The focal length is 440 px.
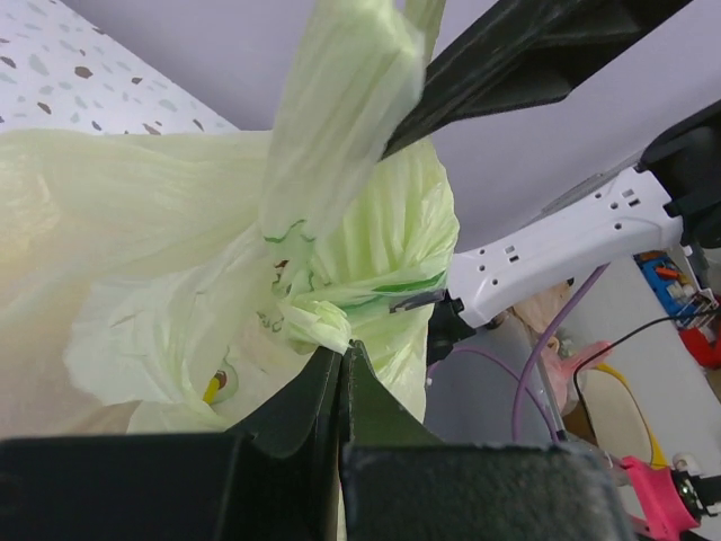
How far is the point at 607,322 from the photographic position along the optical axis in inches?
72.70

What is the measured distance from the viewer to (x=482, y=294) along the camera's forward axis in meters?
0.407

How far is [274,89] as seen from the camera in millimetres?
581

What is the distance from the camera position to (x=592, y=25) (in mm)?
105

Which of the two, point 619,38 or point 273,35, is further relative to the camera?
point 273,35

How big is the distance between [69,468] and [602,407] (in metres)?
1.397

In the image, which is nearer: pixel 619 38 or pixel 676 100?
pixel 619 38

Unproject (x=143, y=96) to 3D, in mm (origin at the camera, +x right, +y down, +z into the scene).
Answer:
(-249, -197, 483)

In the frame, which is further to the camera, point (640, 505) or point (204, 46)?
point (640, 505)

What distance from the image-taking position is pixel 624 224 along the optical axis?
1.158 ft

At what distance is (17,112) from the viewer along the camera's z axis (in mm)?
363

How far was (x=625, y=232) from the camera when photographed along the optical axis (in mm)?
352

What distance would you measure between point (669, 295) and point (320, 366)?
2337 millimetres

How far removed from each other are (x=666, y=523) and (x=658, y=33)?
847mm

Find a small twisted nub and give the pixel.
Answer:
(319, 325)

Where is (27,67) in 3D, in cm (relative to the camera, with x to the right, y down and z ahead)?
(-30.7, -18.7, 39.3)

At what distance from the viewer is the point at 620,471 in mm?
902

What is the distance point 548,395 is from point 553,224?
1.980ft
